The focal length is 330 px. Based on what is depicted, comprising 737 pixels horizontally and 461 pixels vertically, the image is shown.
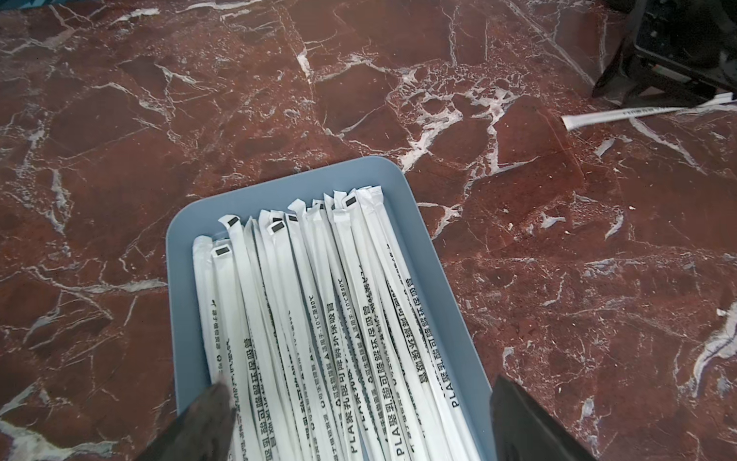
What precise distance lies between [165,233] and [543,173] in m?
0.351

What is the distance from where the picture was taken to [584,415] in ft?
0.801

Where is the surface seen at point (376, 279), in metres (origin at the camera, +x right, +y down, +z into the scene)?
(0.006, 0.036, 0.264)

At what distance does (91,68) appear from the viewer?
1.110ft

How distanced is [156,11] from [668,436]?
619 mm

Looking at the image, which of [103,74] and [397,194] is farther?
[103,74]

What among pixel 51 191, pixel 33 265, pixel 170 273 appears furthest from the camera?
pixel 51 191

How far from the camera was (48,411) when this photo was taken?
22.5 cm

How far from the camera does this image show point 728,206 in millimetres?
316

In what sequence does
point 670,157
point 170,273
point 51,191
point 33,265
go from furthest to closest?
point 670,157 > point 51,191 > point 33,265 > point 170,273

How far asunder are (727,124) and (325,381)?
48.3 cm

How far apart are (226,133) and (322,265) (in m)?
0.165

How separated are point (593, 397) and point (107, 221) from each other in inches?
16.09

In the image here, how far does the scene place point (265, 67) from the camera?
1.158 ft

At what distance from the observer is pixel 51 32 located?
354 millimetres

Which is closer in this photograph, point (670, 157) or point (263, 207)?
point (263, 207)

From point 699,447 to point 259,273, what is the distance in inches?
13.27

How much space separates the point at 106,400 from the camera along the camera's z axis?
23.0cm

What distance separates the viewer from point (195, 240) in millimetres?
258

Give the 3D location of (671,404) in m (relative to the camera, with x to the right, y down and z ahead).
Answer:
(0.221, 0.118, 0.251)

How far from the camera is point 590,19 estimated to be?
41.4 centimetres

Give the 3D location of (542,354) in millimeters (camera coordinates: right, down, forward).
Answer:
(132, 88, 258)
